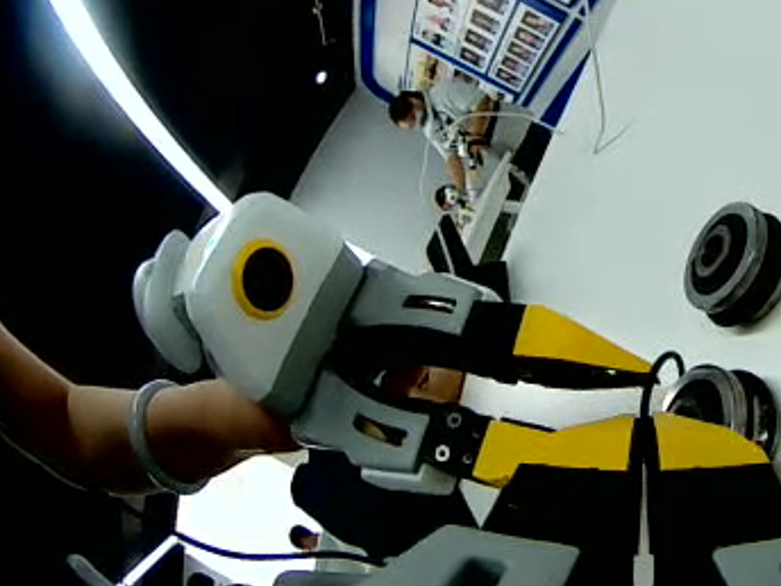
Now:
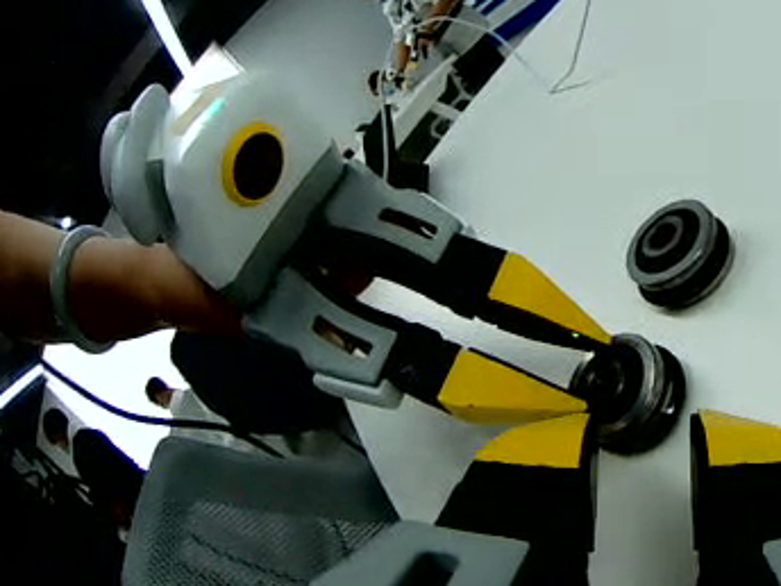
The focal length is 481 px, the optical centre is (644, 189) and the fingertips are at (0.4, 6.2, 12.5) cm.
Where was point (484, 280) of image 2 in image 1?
[509, 339]
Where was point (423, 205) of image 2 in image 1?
[443, 283]
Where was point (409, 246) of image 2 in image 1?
[434, 325]
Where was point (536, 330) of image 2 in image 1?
[574, 377]
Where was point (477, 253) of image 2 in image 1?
[497, 313]
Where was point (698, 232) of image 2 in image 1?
[746, 234]
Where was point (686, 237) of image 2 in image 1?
[736, 243]
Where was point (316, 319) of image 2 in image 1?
[356, 416]
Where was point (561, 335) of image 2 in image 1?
[598, 375]
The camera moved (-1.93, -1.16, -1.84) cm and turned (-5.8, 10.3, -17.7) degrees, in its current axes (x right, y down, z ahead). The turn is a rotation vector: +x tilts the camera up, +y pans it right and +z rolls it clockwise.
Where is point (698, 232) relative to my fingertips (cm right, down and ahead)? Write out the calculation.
Same point in image 1: (746, 234)
Lens distortion: small
Corrected for the turn = (746, 234) rotated by (5.8, -10.3, 17.7) degrees = (648, 200)
Disparity in x = 648 - 698 = -50 px
Pixels from centre = 648 - 644 = 4 px
Depth = (focal length * move right - pixels from centre * move ahead) / disparity = (481 * (-1.93) - 4 * (-1.84)) / (-50) = (-928.33 - (-7.36)) / (-50) = -920.97 / (-50) = 18.4 cm
Right of the camera = (x - centre x) * depth / focal length = (698 - 644) * 18.4 / 481 = 2.1 cm
Down from the camera = (y - centre y) * depth / focal length = (232 - 189) * 18.4 / 481 = 1.6 cm
From the fingertips = (right, down, depth) - fingertips = (2.1, 1.6, 18.4) - (0.4, 6.2, 12.5) = (1.7, -4.6, 5.9) cm
Is that point where the fingertips would close? no
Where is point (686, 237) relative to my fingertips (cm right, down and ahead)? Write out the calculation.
Same point in image 1: (736, 243)
Lens distortion: small
Corrected for the turn = (736, 243) rotated by (5.8, -10.3, 17.7) degrees = (637, 206)
Disparity in x = 637 - 686 = -49 px
Pixels from centre = 637 - 644 = -7 px
Depth = (focal length * move right - pixels from centre * move ahead) / disparity = (481 * (-1.93) - (-7) * (-1.84)) / (-49) = (-928.33 - 12.88) / (-49) = -941.21 / (-49) = 19.2 cm
Right of the camera = (x - centre x) * depth / focal length = (686 - 644) * 19.2 / 481 = 1.7 cm
Down from the camera = (y - centre y) * depth / focal length = (237 - 189) * 19.2 / 481 = 1.9 cm
From the fingertips = (right, down, depth) - fingertips = (1.7, 1.9, 19.2) - (0.4, 6.2, 12.5) = (1.3, -4.3, 6.7) cm
Is that point where the fingertips would close? no
